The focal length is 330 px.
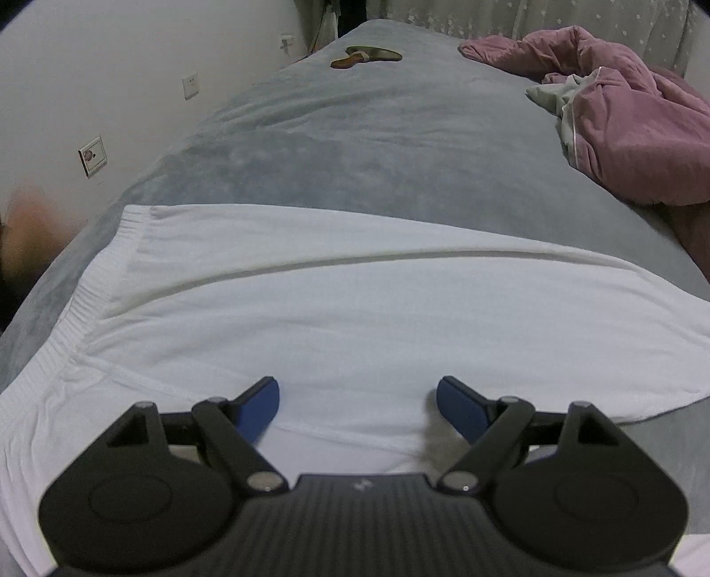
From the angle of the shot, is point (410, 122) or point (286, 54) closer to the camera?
point (410, 122)

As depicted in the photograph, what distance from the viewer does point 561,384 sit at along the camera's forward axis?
0.17m

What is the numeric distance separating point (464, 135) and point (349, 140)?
0.15m

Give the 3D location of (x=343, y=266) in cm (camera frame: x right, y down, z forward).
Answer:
(-1.2, -2.3, 19.9)

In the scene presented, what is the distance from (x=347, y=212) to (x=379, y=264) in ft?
0.15

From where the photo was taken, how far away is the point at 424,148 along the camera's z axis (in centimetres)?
31.0

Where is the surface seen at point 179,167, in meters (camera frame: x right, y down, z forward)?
(-0.168, -0.124, 0.249)

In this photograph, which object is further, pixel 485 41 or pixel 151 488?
pixel 485 41

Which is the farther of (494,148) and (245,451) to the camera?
(494,148)

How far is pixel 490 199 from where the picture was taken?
268 millimetres

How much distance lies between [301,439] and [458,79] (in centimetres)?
68.3

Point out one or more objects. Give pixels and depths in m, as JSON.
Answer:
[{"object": "white garment", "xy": [355, 302], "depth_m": 0.186}, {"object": "grey bed", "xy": [377, 133], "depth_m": 0.315}]

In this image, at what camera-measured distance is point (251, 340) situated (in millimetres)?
165

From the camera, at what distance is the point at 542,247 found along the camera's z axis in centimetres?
23.4

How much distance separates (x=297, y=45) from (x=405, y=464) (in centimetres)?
231.8

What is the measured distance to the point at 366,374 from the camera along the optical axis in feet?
0.53

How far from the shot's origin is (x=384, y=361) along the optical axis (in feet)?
0.55

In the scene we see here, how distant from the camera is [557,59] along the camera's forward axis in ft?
1.87
